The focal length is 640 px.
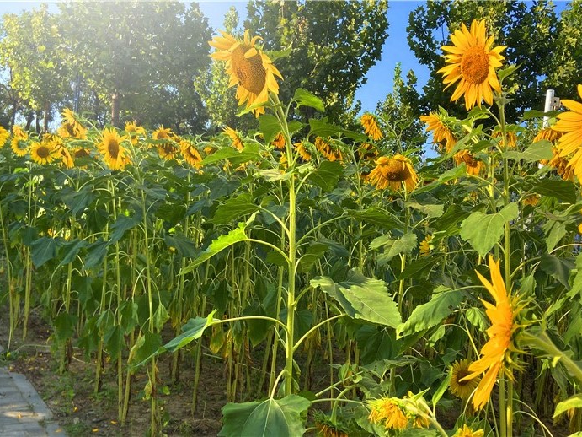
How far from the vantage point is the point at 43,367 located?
413 centimetres

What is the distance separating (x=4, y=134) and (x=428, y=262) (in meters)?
4.95

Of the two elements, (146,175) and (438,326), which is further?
(146,175)

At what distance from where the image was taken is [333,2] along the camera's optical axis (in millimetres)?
15655

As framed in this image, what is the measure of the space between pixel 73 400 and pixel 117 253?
99cm

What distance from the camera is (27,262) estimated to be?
4705mm

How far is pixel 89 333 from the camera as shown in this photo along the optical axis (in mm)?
3192

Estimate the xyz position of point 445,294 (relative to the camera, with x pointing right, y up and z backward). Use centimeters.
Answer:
(42, -21, -172)

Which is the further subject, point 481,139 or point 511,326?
point 481,139

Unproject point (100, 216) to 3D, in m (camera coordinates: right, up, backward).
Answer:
(-1.06, 0.01, -3.63)

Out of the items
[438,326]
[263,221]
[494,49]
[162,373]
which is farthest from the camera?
[162,373]

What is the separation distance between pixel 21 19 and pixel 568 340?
1358 inches

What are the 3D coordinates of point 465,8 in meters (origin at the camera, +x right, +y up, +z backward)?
(4.19, 5.03, -15.16)

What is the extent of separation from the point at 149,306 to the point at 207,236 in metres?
0.51

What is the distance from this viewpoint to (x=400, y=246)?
229 cm

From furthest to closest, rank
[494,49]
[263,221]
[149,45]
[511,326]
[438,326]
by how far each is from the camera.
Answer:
[149,45] → [263,221] → [438,326] → [494,49] → [511,326]

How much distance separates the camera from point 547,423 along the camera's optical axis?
3.49 metres

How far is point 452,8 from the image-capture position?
50.7 feet

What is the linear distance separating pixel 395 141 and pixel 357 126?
14.4 meters

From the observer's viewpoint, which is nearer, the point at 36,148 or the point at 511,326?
the point at 511,326

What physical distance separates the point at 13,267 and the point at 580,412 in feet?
12.5

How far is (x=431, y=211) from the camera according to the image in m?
2.28

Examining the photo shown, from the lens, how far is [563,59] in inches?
607
